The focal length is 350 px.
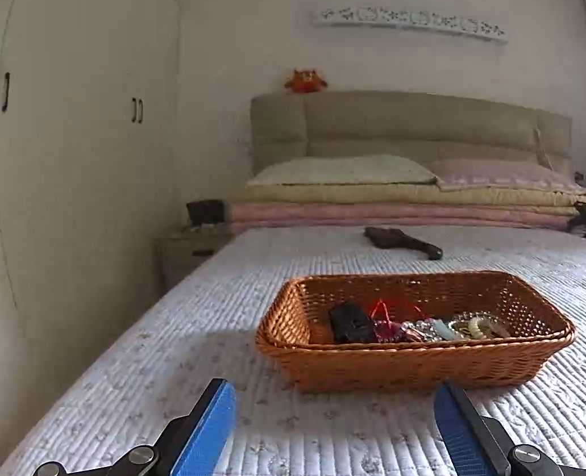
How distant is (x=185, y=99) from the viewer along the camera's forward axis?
195.4cm

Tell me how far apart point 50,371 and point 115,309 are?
460 mm

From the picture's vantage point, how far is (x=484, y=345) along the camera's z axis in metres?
0.233

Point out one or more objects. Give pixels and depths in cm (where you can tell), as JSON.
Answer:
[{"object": "wicker basket", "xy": [414, 362], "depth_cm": 24.6}, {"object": "beaded bracelet", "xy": [482, 326]}]

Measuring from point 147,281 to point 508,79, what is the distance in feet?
7.672

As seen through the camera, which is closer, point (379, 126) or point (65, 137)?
point (65, 137)

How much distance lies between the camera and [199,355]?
0.372 metres

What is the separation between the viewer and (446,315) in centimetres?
39.2

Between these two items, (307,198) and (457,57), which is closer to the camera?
(307,198)

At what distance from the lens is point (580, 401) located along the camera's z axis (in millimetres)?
211

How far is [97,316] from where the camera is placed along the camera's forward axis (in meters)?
1.230

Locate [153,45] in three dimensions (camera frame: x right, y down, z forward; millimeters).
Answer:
(-781, -1073, 1610)

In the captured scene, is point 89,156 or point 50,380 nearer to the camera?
point 50,380

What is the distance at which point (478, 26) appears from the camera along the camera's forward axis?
63.80 inches

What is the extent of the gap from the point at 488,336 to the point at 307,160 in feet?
3.956

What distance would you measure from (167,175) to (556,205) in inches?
76.60

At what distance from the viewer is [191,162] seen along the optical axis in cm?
202.3

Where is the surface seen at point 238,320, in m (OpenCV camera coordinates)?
(-0.075, 0.110, 0.462)
